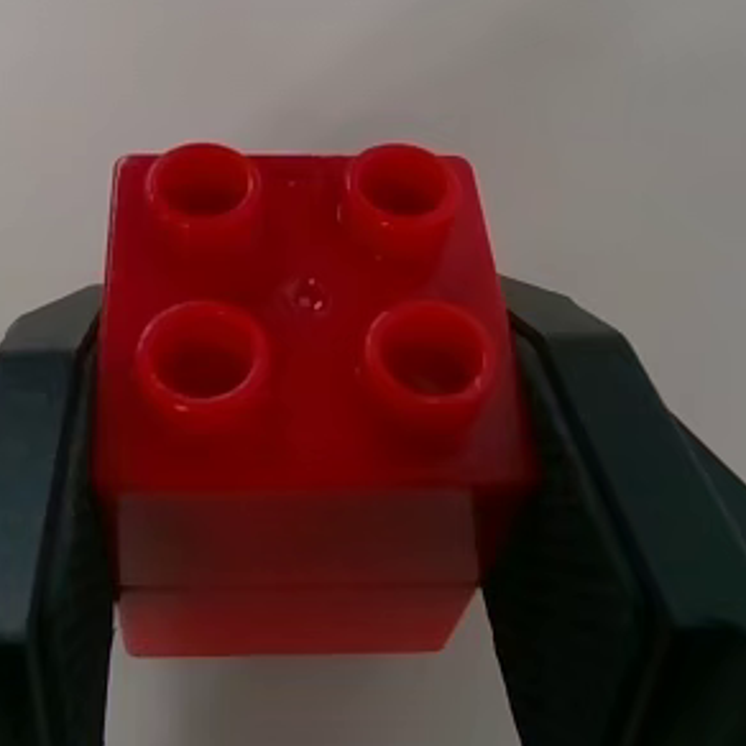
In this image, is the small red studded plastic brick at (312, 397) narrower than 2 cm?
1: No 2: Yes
1
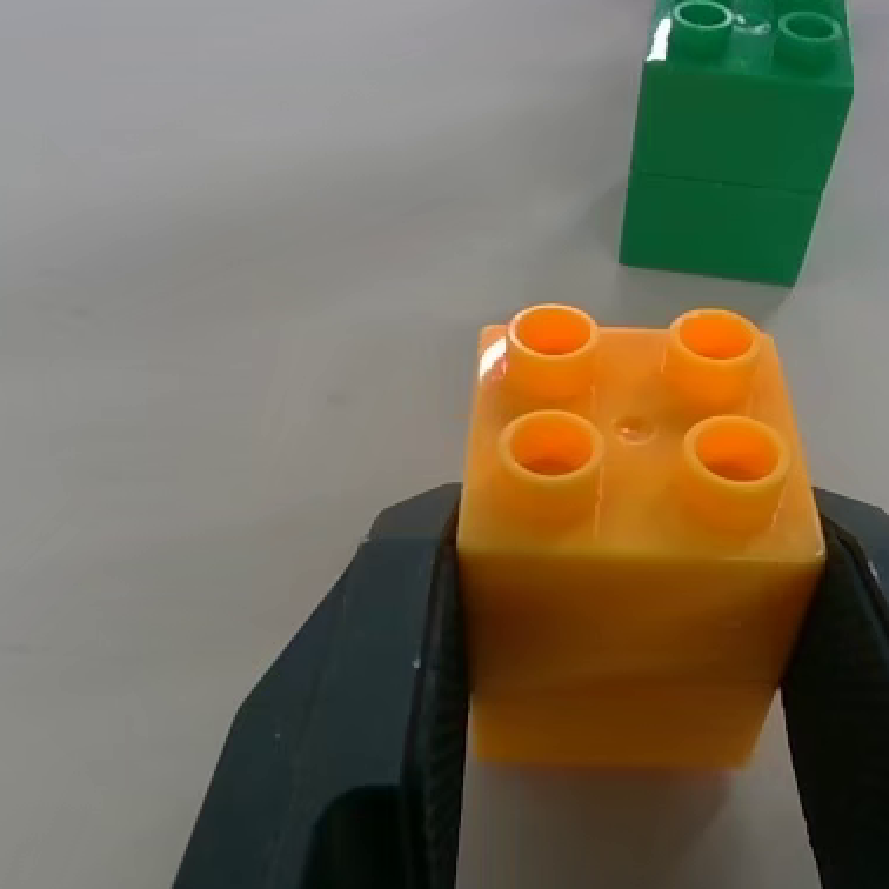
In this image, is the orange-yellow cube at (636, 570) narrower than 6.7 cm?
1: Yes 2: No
1
